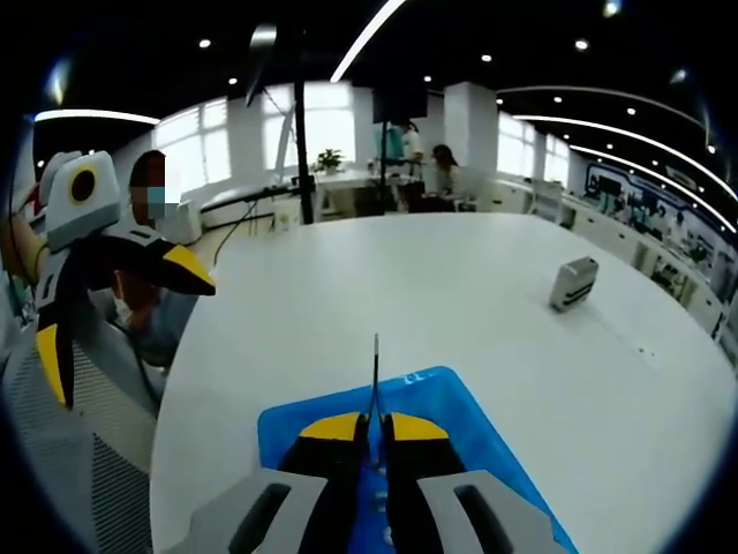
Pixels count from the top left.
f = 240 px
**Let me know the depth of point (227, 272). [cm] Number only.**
39.6

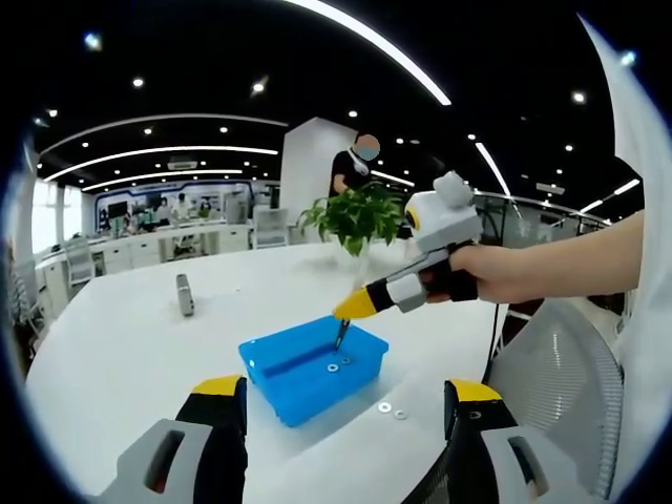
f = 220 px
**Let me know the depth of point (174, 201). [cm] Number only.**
377.5

